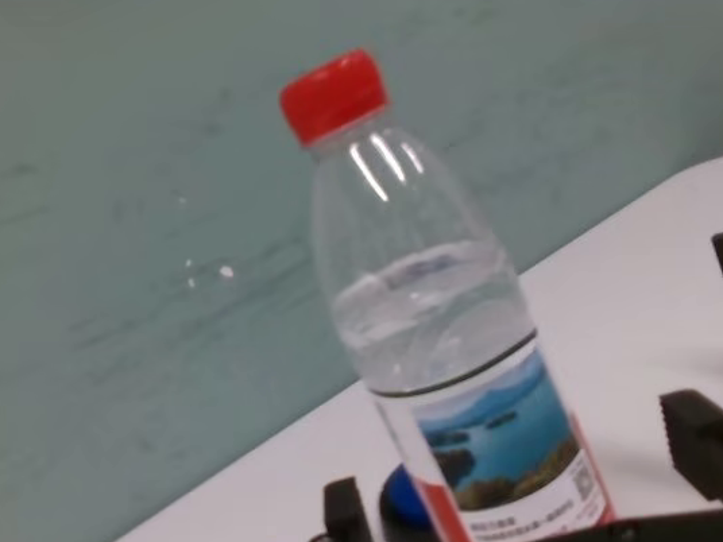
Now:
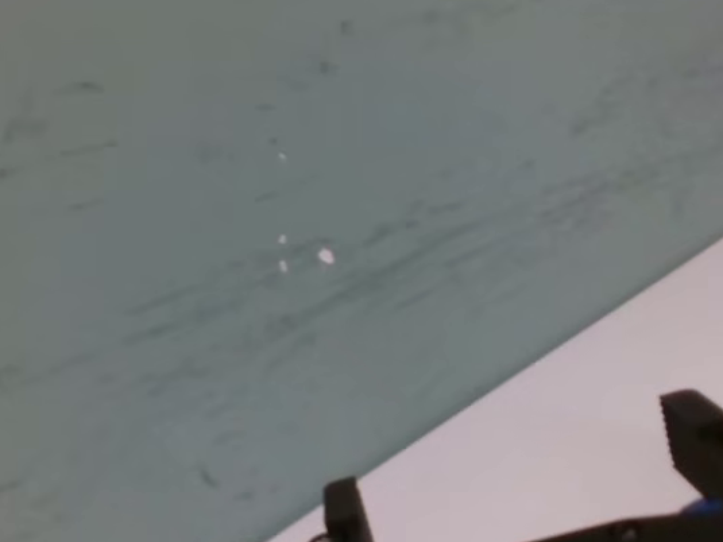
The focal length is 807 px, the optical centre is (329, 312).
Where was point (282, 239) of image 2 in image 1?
[188, 263]
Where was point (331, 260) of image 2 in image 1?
[230, 274]
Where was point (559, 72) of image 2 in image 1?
[424, 100]
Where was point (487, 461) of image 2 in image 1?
[354, 420]
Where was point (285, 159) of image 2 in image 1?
[183, 203]
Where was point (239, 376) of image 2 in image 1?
[161, 368]
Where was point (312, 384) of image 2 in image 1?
[222, 369]
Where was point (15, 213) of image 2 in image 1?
out of view
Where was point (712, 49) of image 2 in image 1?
[582, 55]
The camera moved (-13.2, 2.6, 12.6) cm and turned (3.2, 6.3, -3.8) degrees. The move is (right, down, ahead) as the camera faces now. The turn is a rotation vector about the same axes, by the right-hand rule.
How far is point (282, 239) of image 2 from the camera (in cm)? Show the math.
In image 1: (188, 263)
Lens distortion: small
Without the rotation = (188, 263) rotated by (-3.2, -6.3, 3.8) degrees = (97, 295)
Disparity in x = 97 - 282 = -185 px
Pixels from centre = 97 - 329 = -232 px
Depth = (focal length × move right - pixels from centre × move ahead) / disparity = (807 × (-13.2) - (-232) × 12.6) / (-185) = (-10652.4 - (-2923.2)) / (-185) = -7729.2 / (-185) = 41.8 cm
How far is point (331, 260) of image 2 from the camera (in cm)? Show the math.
In image 1: (230, 274)
Lens distortion: small
Without the rotation = (230, 274) rotated by (-3.2, -6.3, 3.8) degrees = (140, 309)
Disparity in x = 140 - 331 = -191 px
Pixels from centre = 140 - 329 = -189 px
Depth = (focal length × move right - pixels from centre × move ahead) / disparity = (807 × (-13.2) - (-189) × 12.6) / (-191) = (-10652.4 - (-2381.4)) / (-191) = -8271 / (-191) = 43.3 cm
